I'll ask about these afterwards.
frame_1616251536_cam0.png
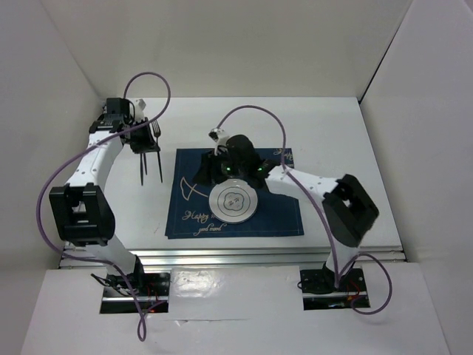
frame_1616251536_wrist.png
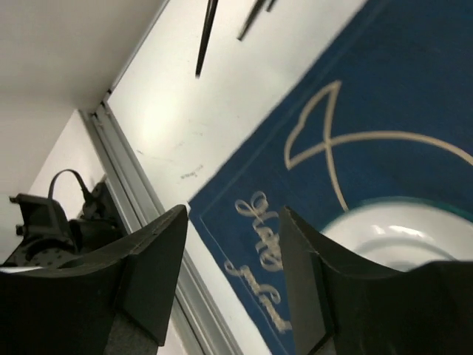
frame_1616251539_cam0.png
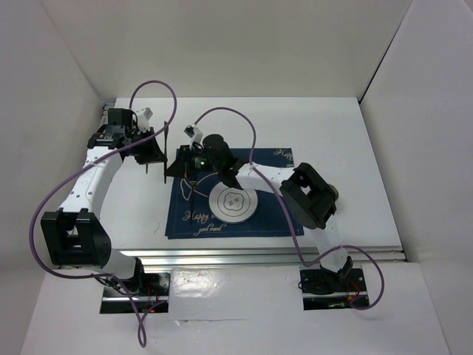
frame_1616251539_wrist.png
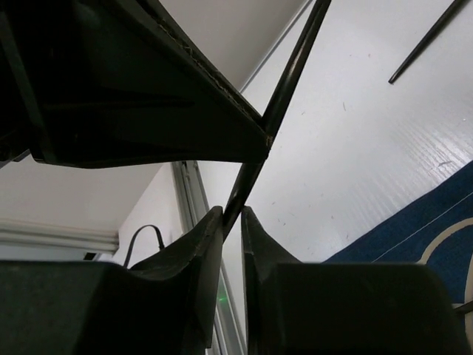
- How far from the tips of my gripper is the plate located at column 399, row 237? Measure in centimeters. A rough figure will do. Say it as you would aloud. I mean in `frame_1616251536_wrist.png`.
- seventeen centimetres
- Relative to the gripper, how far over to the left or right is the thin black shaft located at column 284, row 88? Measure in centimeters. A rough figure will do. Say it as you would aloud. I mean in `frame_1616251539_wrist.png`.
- two centimetres right
